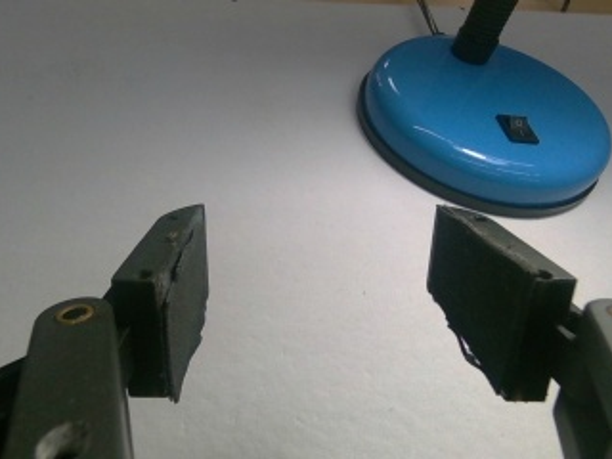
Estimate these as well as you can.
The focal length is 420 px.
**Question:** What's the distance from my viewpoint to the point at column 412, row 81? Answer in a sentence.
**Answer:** From the lens, the point at column 412, row 81 is about 235 millimeters away.

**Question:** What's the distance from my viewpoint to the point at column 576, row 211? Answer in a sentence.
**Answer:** From the lens, the point at column 576, row 211 is about 228 millimeters away.

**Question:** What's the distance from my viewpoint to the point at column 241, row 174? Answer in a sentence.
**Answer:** From the lens, the point at column 241, row 174 is about 203 millimeters away.

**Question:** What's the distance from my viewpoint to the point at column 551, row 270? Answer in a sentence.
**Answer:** From the lens, the point at column 551, row 270 is about 72 millimeters away.

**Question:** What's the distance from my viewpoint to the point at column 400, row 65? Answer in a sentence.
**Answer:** From the lens, the point at column 400, row 65 is about 243 millimeters away.

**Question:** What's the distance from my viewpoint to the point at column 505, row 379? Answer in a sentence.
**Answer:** From the lens, the point at column 505, row 379 is about 76 millimeters away.

